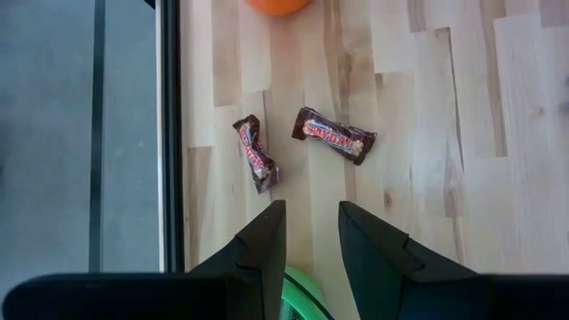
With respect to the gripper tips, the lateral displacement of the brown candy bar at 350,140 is 6.3 centimeters right.
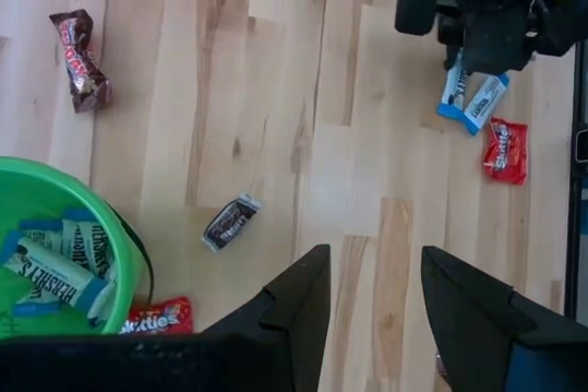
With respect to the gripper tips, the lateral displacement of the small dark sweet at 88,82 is 26.1 centimeters left.
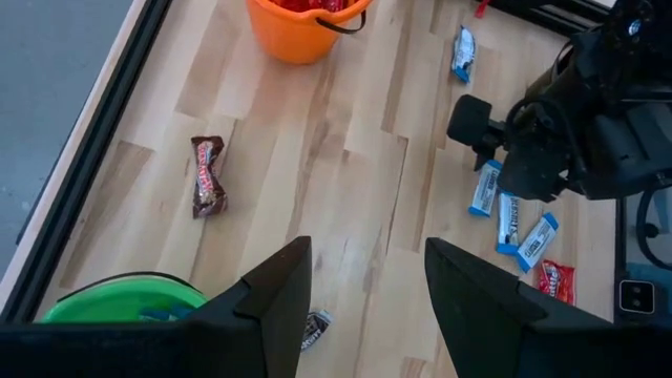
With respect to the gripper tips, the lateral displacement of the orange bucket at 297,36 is 5.8 centimeters left.
